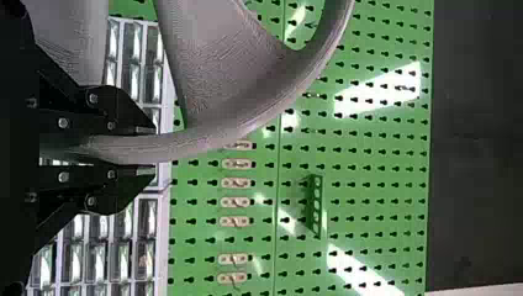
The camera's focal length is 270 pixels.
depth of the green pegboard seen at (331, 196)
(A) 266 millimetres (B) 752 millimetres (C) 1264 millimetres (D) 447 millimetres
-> B
